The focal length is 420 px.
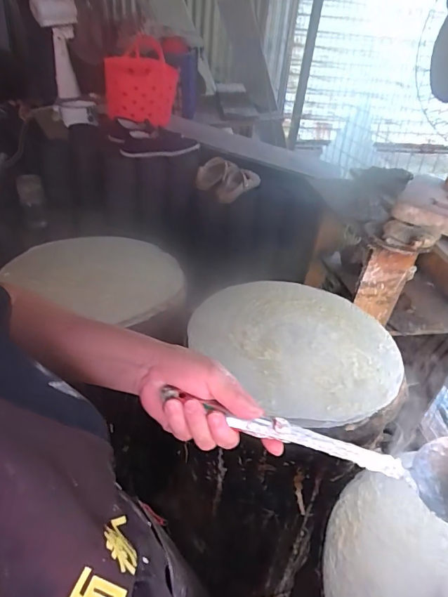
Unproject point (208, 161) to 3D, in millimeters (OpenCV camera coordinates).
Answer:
(-53, -460, 1403)

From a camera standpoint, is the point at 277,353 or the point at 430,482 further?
the point at 277,353

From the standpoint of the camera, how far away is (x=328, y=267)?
1.378 m

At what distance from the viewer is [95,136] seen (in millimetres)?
1408

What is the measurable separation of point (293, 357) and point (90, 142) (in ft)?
3.511

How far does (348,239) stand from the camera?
129.0 cm

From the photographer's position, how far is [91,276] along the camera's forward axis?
0.909 m

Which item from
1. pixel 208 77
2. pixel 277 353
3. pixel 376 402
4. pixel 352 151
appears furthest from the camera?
pixel 208 77

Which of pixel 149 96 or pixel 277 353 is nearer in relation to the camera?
pixel 277 353

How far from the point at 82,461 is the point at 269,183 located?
4.128ft

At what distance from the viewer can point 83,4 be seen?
1.664 m

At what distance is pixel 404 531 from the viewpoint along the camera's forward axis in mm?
491

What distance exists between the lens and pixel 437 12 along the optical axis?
225.3 centimetres

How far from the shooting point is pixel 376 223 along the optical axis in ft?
3.241

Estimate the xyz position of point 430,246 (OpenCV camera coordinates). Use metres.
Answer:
(0.453, -0.115, 0.920)

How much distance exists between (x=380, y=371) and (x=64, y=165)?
1.213 m

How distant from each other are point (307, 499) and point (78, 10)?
184.3cm

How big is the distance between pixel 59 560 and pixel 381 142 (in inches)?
85.73

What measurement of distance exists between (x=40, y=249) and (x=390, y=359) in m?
0.780

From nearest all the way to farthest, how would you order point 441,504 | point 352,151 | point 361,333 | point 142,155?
point 441,504 → point 361,333 → point 142,155 → point 352,151

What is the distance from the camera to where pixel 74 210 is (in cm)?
138.2

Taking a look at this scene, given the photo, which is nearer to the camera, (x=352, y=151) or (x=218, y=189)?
(x=218, y=189)

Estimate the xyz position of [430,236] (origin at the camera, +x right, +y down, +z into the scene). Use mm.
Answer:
(455, -137, 921)
